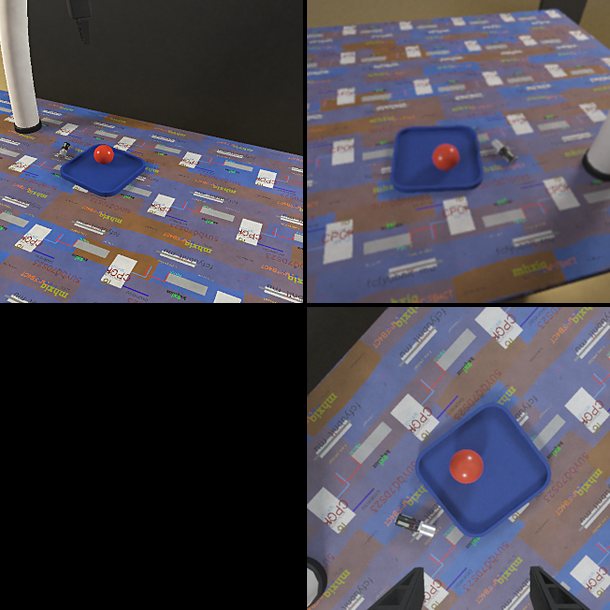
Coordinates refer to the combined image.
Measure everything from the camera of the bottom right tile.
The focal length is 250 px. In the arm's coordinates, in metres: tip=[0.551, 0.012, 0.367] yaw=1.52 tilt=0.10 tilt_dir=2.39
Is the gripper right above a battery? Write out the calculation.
Battery: pixel (415, 525)
Going straight down, the gripper lands at: (464, 479)
Gap right in the picture: about -0.085 m
Gap up in the picture: about -0.082 m
Picture right, in the arm's axes = (cos(yaw), sin(yaw)) = (cos(1.52), sin(1.52)) = (0.051, 0.999)
Picture up, in the arm's axes = (-sin(yaw), cos(yaw)) = (-0.999, 0.051)
Move = gap right * picture right + gap up * picture up = -0.085 * (0.051, 0.999) + (-0.082) * (-0.999, 0.051) = (0.078, -0.089) m
Goal = tip + move = (0.551, 0.012) + (0.078, -0.089) = (0.629, -0.077) m
Length of the move = sqrt(0.078^2 + (-0.089)^2) = 0.118 m
Lined up (within 0.02 m)? 0.118 >= 0.02, so no
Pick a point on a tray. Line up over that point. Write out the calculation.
Tray: pixel (500, 477)
Going straight down, the gripper lands at: (464, 479)
Gap right in the picture: about 0.066 m
Gap up in the picture: about -0.005 m
Picture right, in the arm's axes = (cos(yaw), sin(yaw)) = (cos(1.52), sin(1.52)) = (0.051, 0.999)
Picture up, in the arm's axes = (-sin(yaw), cos(yaw)) = (-0.999, 0.051)
Move = gap right * picture right + gap up * picture up = 0.066 * (0.051, 0.999) + (-0.005) * (-0.999, 0.051) = (0.008, 0.066) m
Goal = tip + move = (0.551, 0.012) + (0.008, 0.066) = (0.559, 0.078) m
Length of the move = sqrt(0.008^2 + 0.066^2) = 0.066 m
Already lined up (within 0.02 m)? 0.066 >= 0.02, so no
